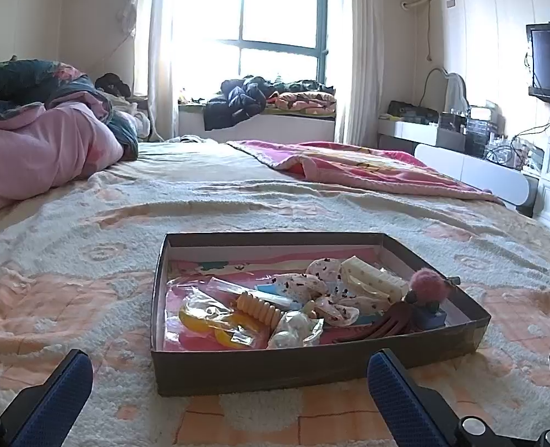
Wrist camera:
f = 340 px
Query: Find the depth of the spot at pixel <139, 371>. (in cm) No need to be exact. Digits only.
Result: 22
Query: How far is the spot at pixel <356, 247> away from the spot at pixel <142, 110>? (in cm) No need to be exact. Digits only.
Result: 244
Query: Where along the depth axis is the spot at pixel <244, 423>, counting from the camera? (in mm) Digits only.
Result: 188
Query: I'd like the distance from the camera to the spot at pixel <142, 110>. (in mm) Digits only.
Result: 2418
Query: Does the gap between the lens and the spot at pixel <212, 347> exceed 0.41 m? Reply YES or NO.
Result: NO.
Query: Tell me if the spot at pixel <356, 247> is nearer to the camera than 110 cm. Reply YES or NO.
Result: YES.
